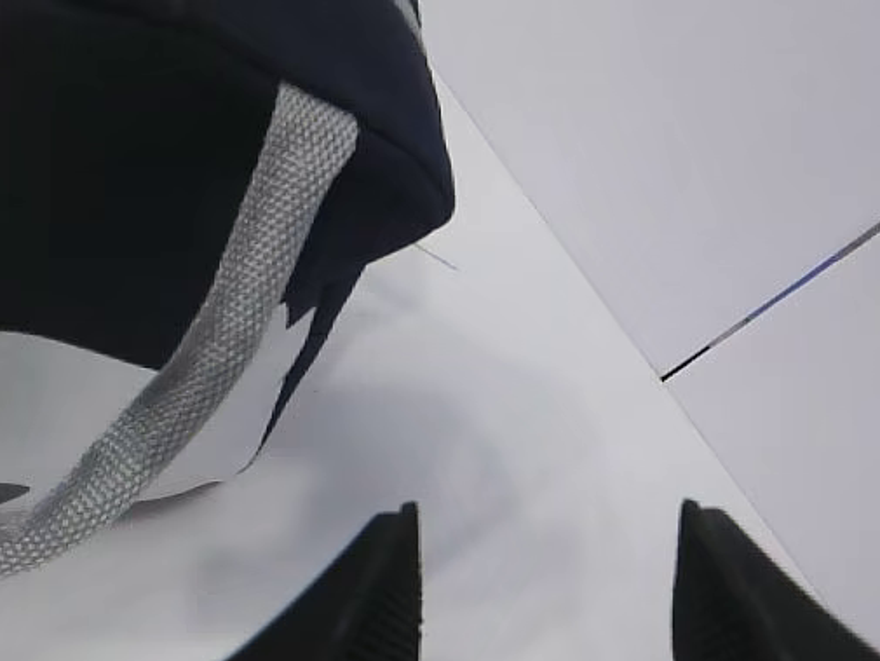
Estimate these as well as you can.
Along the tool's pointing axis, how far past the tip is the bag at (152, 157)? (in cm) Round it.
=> Approximately 9 cm
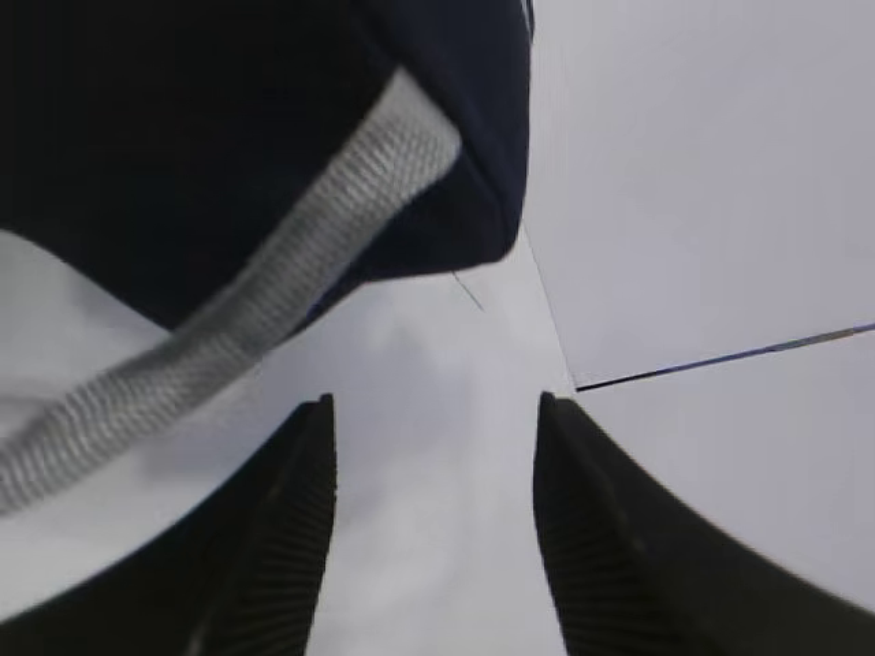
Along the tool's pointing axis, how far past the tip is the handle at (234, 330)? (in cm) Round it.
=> Approximately 2 cm
